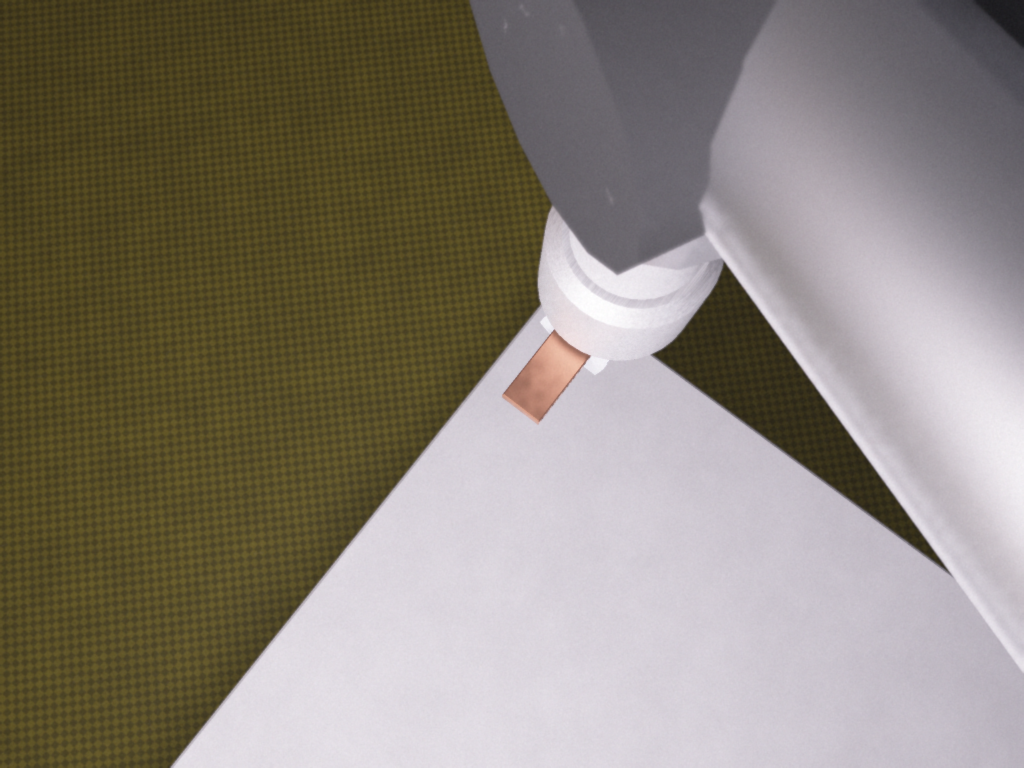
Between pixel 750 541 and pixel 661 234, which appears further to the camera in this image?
pixel 750 541

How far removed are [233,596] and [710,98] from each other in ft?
4.82

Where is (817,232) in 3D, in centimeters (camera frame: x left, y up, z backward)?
(-4.4, 2.2, -14.5)

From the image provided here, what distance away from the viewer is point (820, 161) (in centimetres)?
14.4

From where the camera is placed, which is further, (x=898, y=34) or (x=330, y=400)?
(x=330, y=400)

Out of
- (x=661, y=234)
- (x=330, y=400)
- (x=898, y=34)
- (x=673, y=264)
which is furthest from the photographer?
(x=330, y=400)

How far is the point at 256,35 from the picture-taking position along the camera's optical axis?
5.630 ft

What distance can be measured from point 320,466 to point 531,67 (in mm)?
1414

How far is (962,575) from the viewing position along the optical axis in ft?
0.47

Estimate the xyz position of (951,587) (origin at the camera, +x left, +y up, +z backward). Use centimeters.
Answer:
(-32.3, -14.9, -74.7)

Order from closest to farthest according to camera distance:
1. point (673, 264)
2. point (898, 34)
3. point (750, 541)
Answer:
point (898, 34)
point (673, 264)
point (750, 541)

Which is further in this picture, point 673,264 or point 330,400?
point 330,400

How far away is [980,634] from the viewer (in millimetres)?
739

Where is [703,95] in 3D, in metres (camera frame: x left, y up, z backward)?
(-0.029, 0.044, -0.154)

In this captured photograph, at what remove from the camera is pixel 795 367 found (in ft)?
5.25

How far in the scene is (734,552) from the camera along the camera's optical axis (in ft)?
2.46

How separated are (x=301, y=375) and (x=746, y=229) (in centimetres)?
147.3

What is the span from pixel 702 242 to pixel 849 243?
0.302ft

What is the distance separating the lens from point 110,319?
5.253ft

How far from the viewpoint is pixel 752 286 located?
0.544 feet

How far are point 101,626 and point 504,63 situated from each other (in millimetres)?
1489

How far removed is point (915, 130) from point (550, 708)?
2.110ft

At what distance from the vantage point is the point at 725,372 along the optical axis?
1.60 meters
